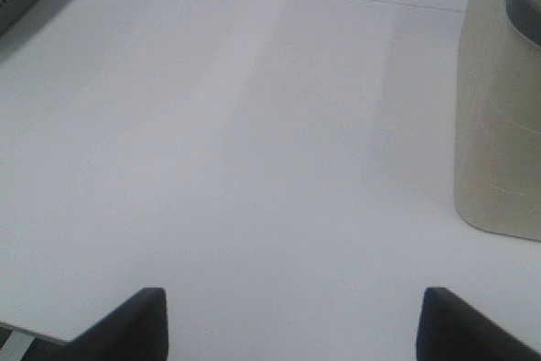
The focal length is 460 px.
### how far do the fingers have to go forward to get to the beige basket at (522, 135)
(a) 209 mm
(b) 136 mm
(a)

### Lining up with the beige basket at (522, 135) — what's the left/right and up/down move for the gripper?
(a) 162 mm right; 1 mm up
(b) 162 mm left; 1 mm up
(a)

